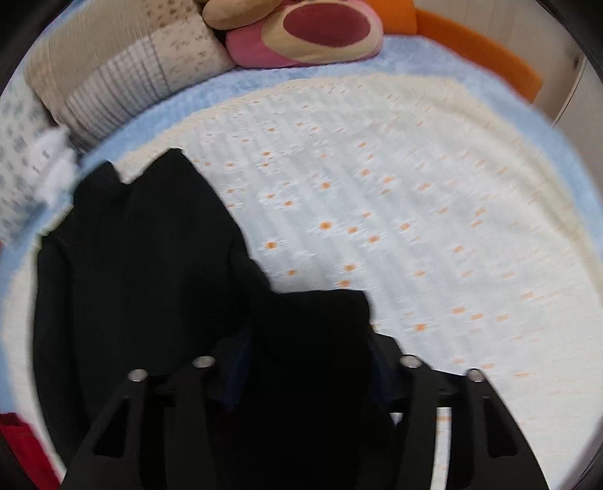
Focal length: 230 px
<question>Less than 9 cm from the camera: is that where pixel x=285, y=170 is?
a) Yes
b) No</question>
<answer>b) No</answer>
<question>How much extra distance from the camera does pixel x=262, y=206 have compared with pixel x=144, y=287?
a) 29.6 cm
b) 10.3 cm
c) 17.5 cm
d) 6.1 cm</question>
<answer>d) 6.1 cm</answer>
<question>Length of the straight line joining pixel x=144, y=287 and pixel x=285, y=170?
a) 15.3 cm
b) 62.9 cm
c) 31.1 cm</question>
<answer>a) 15.3 cm</answer>
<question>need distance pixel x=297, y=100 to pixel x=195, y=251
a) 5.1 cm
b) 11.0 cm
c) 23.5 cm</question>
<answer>c) 23.5 cm</answer>
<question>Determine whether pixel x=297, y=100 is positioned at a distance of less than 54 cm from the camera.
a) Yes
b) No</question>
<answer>a) Yes</answer>
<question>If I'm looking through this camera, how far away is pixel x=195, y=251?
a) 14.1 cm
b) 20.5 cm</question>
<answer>a) 14.1 cm</answer>
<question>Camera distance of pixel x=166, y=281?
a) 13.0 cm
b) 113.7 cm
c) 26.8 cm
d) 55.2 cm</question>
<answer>a) 13.0 cm</answer>
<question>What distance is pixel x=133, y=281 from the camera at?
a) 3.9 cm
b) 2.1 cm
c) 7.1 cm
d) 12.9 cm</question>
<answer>d) 12.9 cm</answer>
